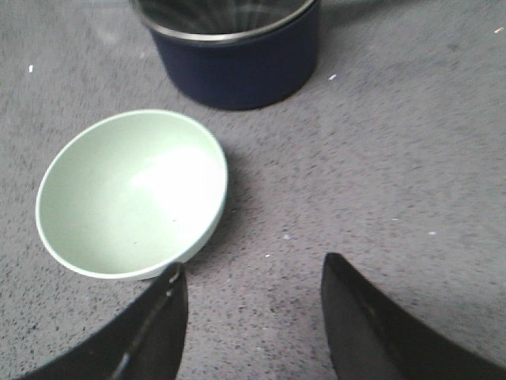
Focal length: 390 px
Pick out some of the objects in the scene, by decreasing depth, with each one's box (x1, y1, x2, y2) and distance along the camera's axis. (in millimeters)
1. light green bowl: [36, 110, 228, 279]; 334 mm
2. dark blue pot: [151, 0, 320, 110]; 330 mm

